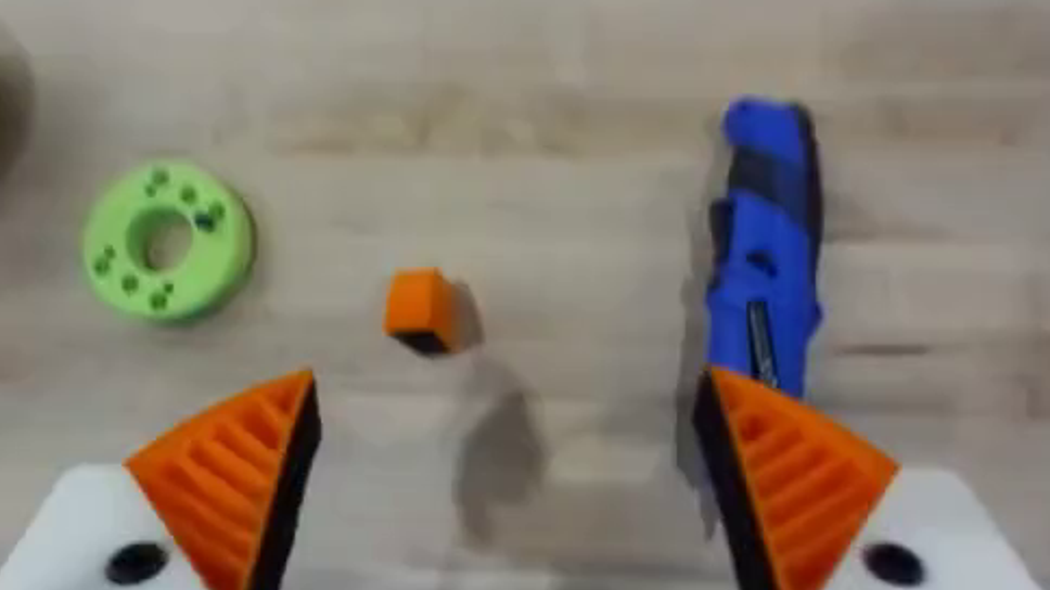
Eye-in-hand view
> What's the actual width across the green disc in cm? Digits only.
8.7
